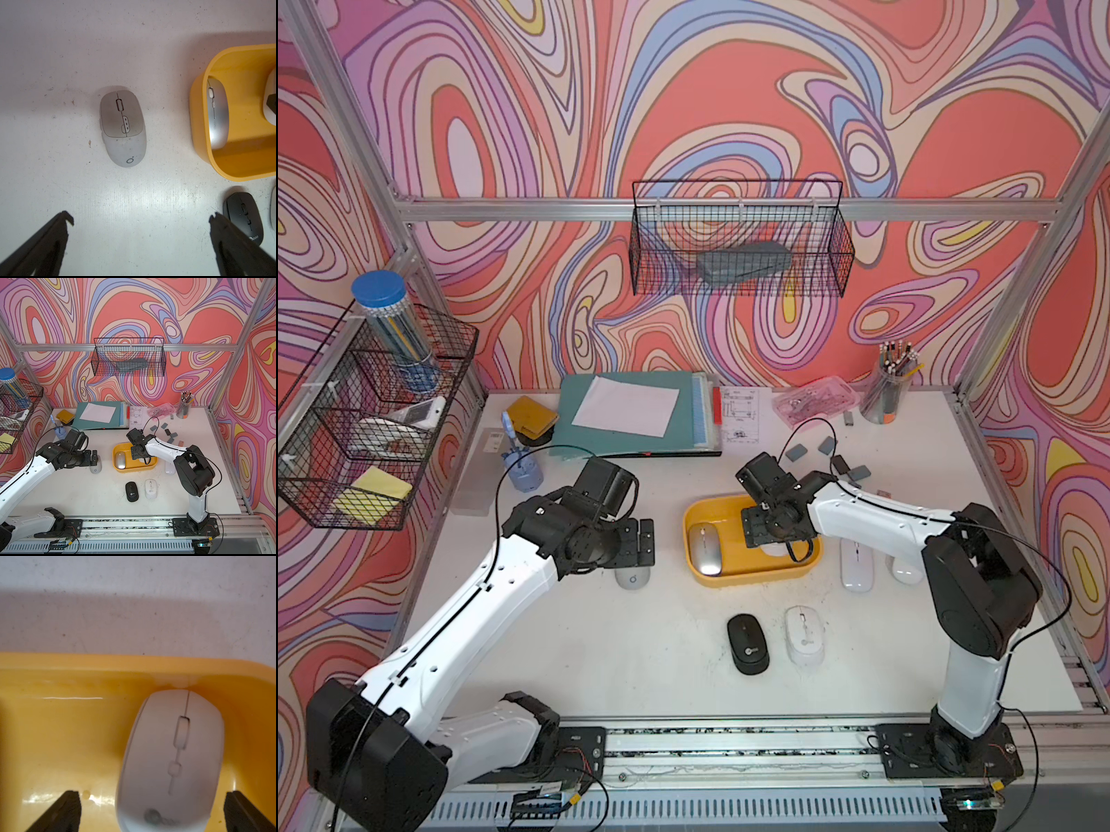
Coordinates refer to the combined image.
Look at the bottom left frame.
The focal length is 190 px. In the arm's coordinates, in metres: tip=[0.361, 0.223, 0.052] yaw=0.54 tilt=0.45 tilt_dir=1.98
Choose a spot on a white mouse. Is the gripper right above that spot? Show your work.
White mouse: at (172, 760)
Going straight down, the gripper lands at: (159, 802)
Gap right in the image: about 0.007 m
Gap up in the image: about 0.023 m
Image right, in the arm's axes = (cos(yaw), sin(yaw)) = (cos(0.54), sin(0.54)) = (0.858, 0.514)
Image up, in the arm's axes = (-sin(yaw), cos(yaw)) = (-0.514, 0.858)
Move = gap right * image right + gap up * image up = 0.007 * (0.858, 0.514) + 0.023 * (-0.514, 0.858) = (-0.006, 0.023) m
New position = tip + move = (0.361, 0.223) + (-0.006, 0.023) = (0.355, 0.246) m
Length of the move = sqrt((-0.006)^2 + 0.023^2) = 0.024 m
Lined up (within 0.02 m)? 0.024 >= 0.02, so no
